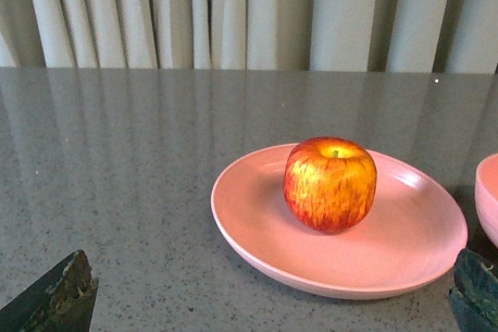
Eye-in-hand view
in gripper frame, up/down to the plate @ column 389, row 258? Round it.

down: 0.15 m

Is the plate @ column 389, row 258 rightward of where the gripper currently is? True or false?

true

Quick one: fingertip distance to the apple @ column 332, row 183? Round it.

approximately 0.22 m

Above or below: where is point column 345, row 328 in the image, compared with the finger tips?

below

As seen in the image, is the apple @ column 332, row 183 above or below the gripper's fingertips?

above

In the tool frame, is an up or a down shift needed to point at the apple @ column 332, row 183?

down

